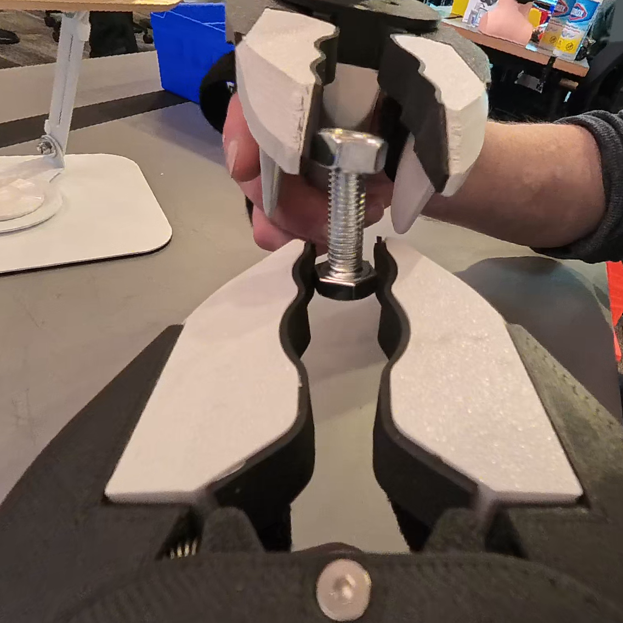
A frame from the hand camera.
Given the spot at pixel (123, 526) and the spot at pixel (231, 132), return the one closer to the camera.
spot at pixel (123, 526)

Which one is closer to the lens, the spot at pixel (85, 545) or the spot at pixel (170, 198), in this image?
spot at pixel (85, 545)

Give me the depth of the spot at pixel (468, 274). Measure in cm.
40.7

How far is the spot at pixel (521, 215) from where the picture was taken? Measure in cm.
34.5

What's the depth to the spot at pixel (598, 147)? Measure in cm.
34.1

How distant is the spot at pixel (85, 545) from the spot at pixel (123, 526)? Measure in cm.
0.4

